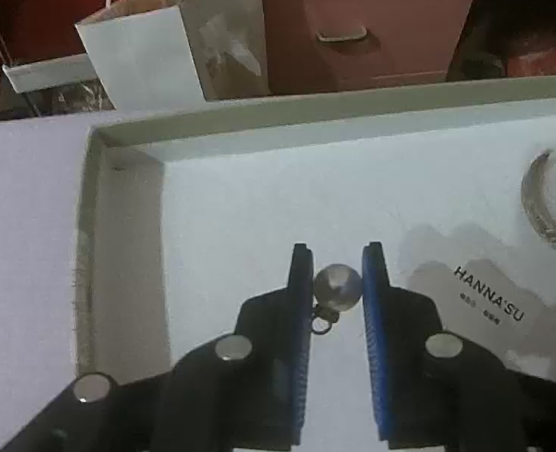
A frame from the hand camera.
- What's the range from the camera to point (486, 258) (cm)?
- 18.5 cm.
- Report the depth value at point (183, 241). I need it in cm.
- 19.1 cm.
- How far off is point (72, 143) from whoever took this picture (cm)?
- 21.4 cm.
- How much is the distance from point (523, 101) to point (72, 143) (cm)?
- 23.4 cm.
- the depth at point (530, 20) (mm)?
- 750 mm.
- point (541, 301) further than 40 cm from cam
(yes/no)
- No.
